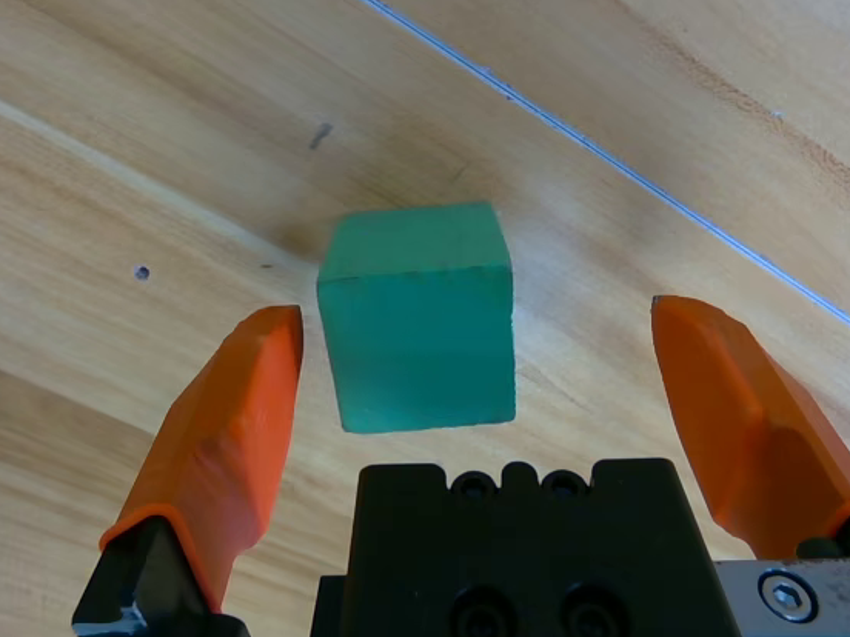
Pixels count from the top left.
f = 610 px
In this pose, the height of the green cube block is 41mm.
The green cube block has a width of 39mm.
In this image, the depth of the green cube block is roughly 125mm.
